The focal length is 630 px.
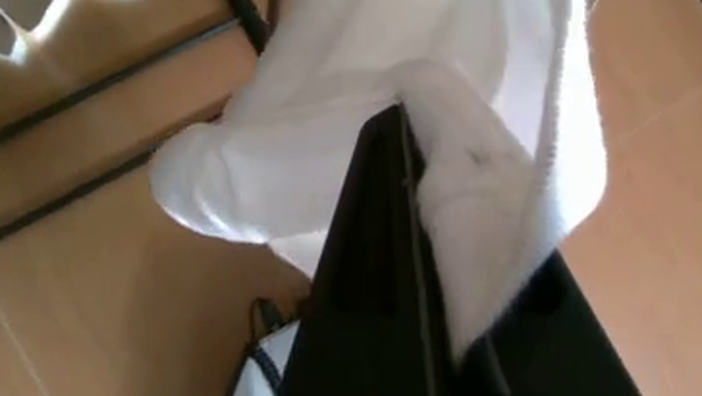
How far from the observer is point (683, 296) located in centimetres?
138.0

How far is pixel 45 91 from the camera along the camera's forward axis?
47.45 inches

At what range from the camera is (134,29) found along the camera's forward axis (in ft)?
4.078

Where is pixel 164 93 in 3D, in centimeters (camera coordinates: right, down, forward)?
(-36.4, -20.7, 124.1)

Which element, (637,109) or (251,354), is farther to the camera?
(637,109)

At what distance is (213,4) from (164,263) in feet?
1.720

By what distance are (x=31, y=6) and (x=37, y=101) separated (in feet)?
0.579

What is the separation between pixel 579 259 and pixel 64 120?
1088 millimetres

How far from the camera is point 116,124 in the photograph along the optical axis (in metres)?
1.223

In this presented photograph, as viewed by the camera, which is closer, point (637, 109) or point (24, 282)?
point (24, 282)

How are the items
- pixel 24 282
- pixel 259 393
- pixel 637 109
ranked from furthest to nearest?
pixel 637 109
pixel 24 282
pixel 259 393

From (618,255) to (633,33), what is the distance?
20.59 inches

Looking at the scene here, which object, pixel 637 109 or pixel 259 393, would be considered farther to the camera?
pixel 637 109

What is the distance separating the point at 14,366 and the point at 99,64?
1.876ft

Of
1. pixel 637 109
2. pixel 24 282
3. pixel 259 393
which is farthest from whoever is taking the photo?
pixel 637 109

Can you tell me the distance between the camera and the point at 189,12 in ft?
4.143

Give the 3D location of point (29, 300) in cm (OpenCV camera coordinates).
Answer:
(-58.1, 18.4, 117.7)

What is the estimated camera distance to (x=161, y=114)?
4.057 feet

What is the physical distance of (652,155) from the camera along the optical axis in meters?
1.410

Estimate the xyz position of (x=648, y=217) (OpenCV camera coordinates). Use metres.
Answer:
(0.671, 0.043, 1.391)

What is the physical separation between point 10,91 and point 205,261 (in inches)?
19.17

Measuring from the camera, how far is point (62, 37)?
4.006 ft

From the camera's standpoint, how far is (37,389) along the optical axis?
1163 millimetres
